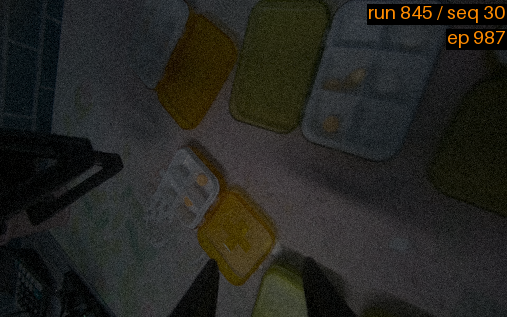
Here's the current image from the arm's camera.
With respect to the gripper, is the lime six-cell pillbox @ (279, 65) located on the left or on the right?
Right
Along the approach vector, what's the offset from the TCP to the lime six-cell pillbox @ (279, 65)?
About 11.9 centimeters
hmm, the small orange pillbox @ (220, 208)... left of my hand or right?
Left
